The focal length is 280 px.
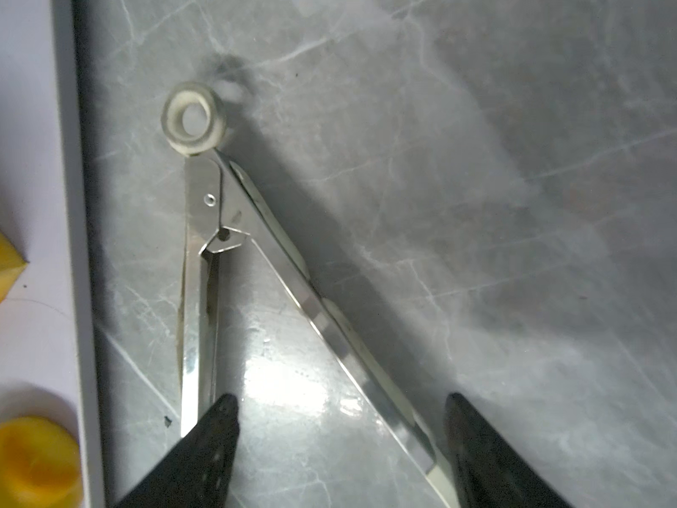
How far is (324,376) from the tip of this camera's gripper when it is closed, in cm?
3.6

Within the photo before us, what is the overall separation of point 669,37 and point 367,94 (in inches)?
3.90

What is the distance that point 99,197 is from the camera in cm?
12.7

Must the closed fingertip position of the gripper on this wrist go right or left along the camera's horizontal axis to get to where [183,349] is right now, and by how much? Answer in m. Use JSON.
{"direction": "left", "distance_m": 0.064}

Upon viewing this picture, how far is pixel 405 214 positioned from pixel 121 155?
0.124 metres

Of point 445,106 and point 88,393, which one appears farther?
point 88,393

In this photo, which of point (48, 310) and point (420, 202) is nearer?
point (420, 202)

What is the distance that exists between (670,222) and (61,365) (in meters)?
0.272

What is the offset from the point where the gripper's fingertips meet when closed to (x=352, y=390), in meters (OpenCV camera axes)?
(0.008, 0.010, 0.035)

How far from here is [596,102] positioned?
0.318 feet

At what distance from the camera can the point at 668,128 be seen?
9.6cm

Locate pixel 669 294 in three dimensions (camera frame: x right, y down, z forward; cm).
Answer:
(12.4, 1.4, 10.7)

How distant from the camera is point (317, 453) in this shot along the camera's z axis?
140mm

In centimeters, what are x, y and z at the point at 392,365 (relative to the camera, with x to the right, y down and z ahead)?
(2.4, 4.6, 12.6)

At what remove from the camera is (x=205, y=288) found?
4.59 inches

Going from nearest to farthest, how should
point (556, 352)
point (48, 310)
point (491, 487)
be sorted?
point (491, 487), point (556, 352), point (48, 310)

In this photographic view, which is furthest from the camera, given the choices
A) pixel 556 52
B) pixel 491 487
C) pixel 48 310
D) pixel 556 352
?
pixel 48 310

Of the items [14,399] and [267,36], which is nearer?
[267,36]

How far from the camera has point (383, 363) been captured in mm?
126

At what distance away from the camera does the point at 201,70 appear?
0.111 meters

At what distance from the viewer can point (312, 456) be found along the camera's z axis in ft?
0.463

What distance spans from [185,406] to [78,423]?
0.082 m

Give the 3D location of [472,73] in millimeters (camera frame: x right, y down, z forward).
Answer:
(47, -60, 100)

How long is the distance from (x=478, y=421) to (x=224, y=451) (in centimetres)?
7.3

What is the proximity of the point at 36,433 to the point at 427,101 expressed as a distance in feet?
0.768

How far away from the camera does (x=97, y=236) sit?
0.131 metres

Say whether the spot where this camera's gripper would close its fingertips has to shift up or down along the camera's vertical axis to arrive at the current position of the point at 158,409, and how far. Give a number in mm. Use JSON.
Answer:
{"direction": "down", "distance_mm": 27}
